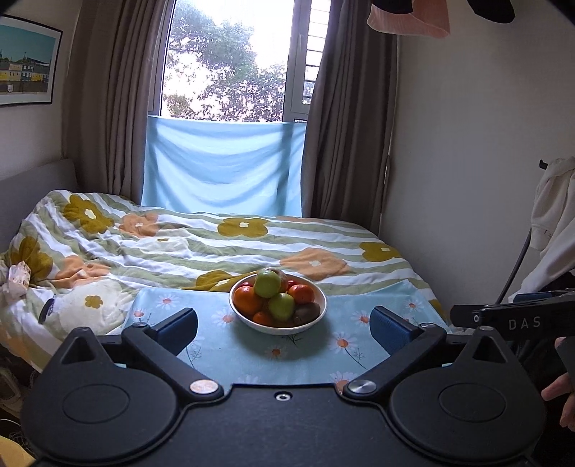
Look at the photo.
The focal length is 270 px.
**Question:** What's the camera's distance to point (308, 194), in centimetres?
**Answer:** about 173.7 cm

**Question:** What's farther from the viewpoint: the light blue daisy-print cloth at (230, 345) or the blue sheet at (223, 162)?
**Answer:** the blue sheet

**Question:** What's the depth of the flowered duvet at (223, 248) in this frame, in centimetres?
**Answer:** about 117.6 cm

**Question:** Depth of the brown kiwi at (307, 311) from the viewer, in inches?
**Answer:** about 19.0 in

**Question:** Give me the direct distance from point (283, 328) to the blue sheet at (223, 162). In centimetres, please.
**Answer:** about 149.2 cm

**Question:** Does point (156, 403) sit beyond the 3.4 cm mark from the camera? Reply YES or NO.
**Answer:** YES

